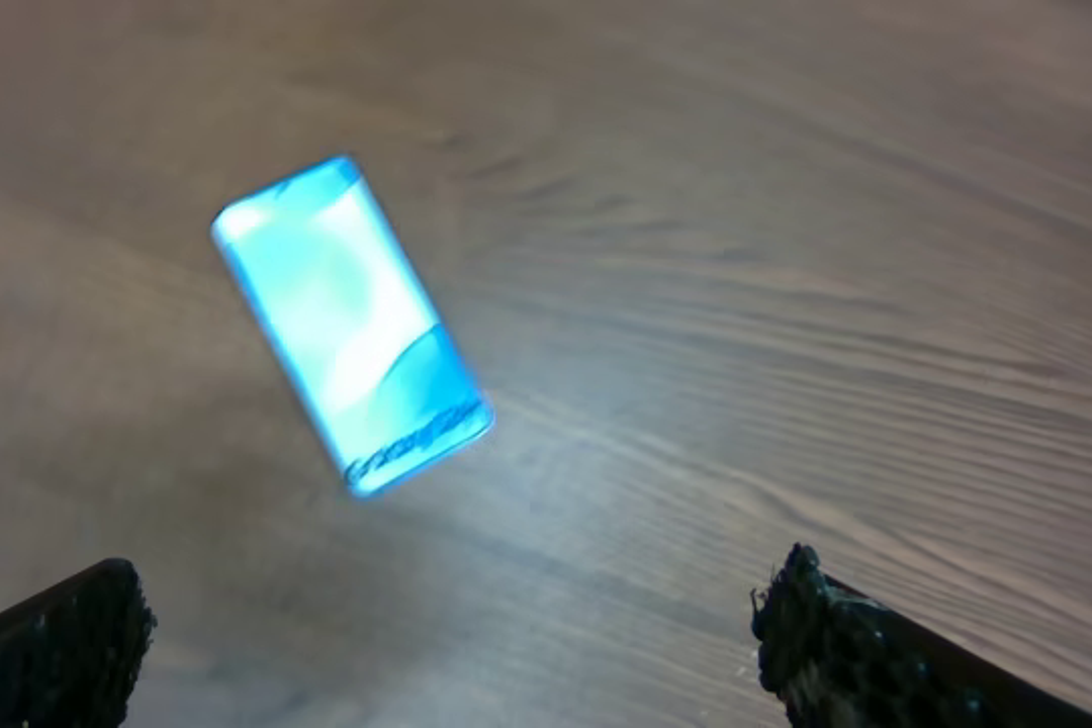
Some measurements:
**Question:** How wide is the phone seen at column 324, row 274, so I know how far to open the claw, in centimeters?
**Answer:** 7.5 centimeters

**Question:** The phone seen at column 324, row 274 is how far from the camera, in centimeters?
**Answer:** 31.9 centimeters

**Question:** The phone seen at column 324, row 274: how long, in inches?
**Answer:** 6.1 inches

